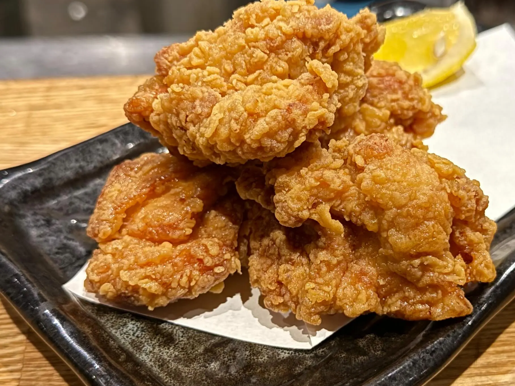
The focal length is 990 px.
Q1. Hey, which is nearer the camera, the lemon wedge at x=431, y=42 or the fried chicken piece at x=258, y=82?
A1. the fried chicken piece

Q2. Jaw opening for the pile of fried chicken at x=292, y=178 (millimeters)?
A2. about 116 mm

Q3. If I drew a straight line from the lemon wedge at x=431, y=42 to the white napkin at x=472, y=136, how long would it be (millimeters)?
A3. about 49 mm

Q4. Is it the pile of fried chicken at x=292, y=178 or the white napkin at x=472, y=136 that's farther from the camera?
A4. the white napkin

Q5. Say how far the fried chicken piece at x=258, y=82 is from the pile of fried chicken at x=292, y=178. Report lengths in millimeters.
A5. about 32 mm

